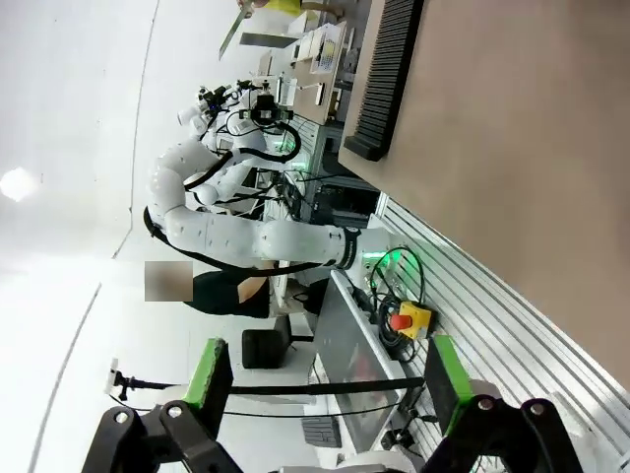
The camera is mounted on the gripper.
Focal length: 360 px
(1) Say the depth of pixel (251, 347). Roughly is fine.
Solution: 3.1 meters
(2) What's the depth to pixel (157, 324)? Roughly is fine.
Solution: 3.4 meters
(3) Is pixel (391, 397) at a shallower depth than pixel (240, 442)? (yes/no)
Solution: Yes
(4) Give me the depth of pixel (42, 255). Roughly is fine.
Solution: 3.9 meters
(5) In this image, is pixel (141, 39) over 3 meters away from the camera? (yes/no)
Solution: Yes
(6) What distance is there between pixel (240, 442) and pixel (594, 249)? Roughly is fine.
Solution: 2.7 meters
